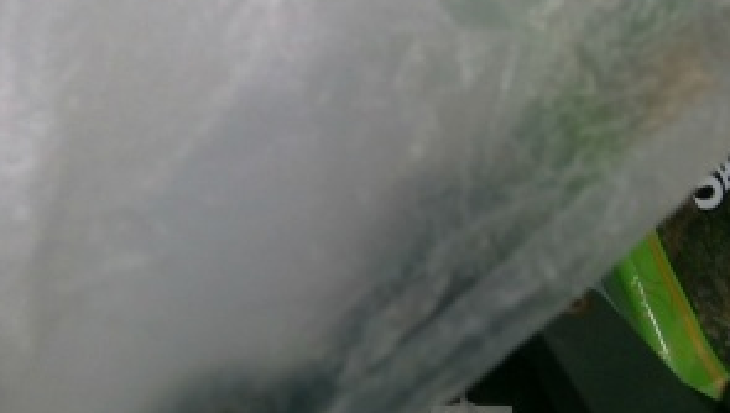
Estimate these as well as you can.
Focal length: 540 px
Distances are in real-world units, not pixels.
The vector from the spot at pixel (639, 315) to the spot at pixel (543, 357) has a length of 70 mm.
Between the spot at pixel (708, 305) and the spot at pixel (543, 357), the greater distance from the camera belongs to the spot at pixel (708, 305).
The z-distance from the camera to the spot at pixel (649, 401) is 53 mm.
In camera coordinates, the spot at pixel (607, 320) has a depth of 67 mm.
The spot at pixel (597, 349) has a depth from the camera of 61 mm.
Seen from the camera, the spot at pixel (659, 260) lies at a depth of 126 mm.
